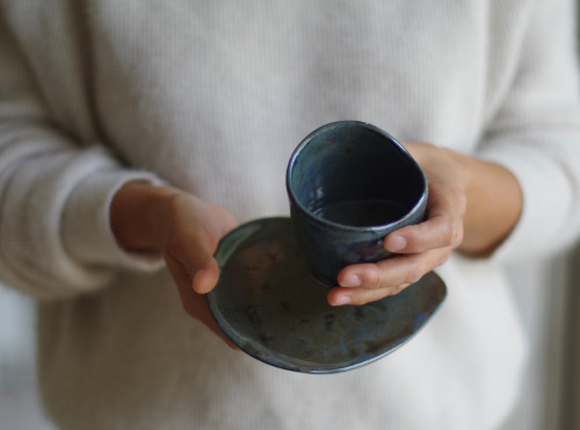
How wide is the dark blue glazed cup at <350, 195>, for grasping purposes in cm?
9 cm
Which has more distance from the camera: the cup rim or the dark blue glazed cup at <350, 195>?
The dark blue glazed cup
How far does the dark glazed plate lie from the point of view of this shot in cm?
53 cm
